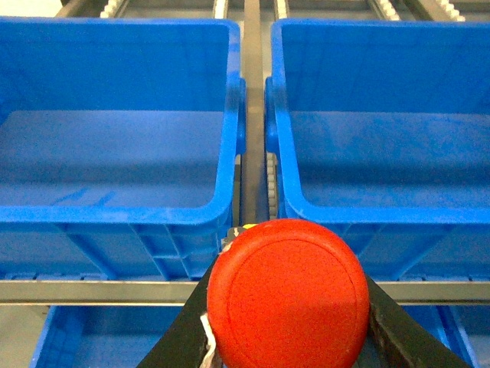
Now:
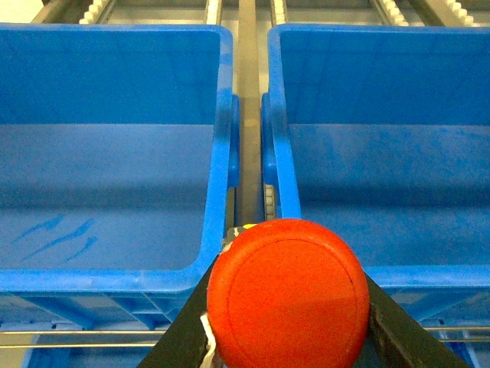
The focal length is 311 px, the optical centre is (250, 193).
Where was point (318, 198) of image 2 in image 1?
[316, 175]
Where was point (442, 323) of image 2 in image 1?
[424, 280]
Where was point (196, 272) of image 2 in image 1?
[211, 209]
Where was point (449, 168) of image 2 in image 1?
[436, 151]
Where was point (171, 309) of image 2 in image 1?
[188, 254]
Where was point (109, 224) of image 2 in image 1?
[128, 196]
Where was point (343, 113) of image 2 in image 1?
[339, 101]
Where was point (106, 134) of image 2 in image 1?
[124, 119]
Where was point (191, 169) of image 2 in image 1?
[201, 150]
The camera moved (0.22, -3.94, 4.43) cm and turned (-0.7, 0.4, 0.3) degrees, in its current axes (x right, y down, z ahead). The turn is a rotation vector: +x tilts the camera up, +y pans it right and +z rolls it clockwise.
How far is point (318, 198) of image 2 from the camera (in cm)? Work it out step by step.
In image 1: (316, 175)
Lens distortion: small
With the camera's turn undone = (316, 175) rotated by (0.7, -0.4, -0.3) degrees = (314, 171)
Disparity in y = 171 - 198 = -27 px
Pixels from centre = 171 - 193 = -22 px
Depth = (focal length * move down - pixels from centre * move ahead) / disparity = (311 * (-3.94) - (-22) * 4.43) / (-27) = (-1225.34 - (-97.46)) / (-27) = -1127.88 / (-27) = 41.8 cm
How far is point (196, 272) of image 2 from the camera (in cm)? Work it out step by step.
In image 1: (211, 209)
Lens distortion: small
With the camera's turn undone = (211, 209) rotated by (0.7, -0.4, -0.3) degrees = (209, 205)
Disparity in y = 205 - 272 = -67 px
Pixels from centre = 205 - 193 = 12 px
Depth = (focal length * move down - pixels from centre * move ahead) / disparity = (311 * (-3.94) - 12 * 4.43) / (-67) = (-1225.34 - 53.16) / (-67) = -1278.5 / (-67) = 19.1 cm
